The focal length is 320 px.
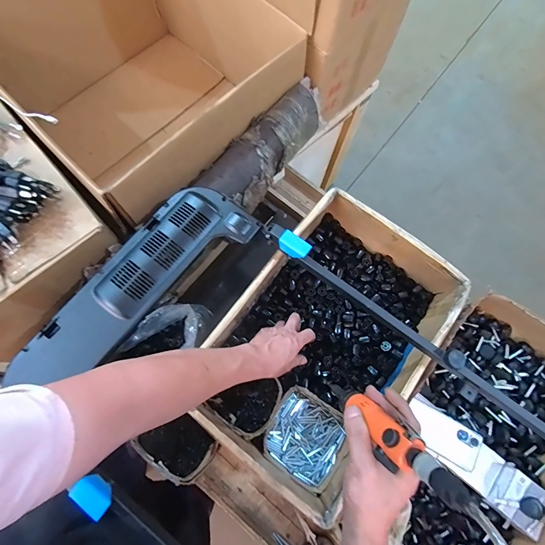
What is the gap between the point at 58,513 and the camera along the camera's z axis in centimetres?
44.6

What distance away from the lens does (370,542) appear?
333 mm

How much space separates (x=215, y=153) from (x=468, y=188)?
1.54 meters

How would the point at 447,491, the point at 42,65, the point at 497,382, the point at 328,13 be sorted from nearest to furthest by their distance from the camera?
the point at 447,491, the point at 328,13, the point at 497,382, the point at 42,65

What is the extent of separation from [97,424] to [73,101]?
0.96 metres

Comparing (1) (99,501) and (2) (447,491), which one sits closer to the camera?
(2) (447,491)

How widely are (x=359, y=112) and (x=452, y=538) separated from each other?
1145 mm

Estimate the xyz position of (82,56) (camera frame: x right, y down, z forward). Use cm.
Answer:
(-52.7, -59.9, 87.9)

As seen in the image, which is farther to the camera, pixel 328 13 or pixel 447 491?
pixel 328 13

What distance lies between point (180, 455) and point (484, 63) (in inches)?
99.43

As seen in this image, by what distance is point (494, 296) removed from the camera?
666 millimetres

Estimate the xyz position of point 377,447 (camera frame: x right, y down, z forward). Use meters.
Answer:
(0.124, 0.206, 0.373)

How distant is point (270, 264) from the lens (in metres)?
0.61

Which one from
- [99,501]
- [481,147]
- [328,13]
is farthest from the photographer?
[481,147]

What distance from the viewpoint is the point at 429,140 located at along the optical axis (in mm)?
1750

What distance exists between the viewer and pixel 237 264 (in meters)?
0.88

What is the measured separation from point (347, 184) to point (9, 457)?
1.62 m

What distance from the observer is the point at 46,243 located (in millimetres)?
554

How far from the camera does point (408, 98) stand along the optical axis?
1805 mm

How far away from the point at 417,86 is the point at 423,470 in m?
2.10

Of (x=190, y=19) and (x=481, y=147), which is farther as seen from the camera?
(x=481, y=147)

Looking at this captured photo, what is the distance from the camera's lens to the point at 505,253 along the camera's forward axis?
161.3 cm

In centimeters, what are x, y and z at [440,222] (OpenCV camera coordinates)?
(89.2, -26.6, 168.3)
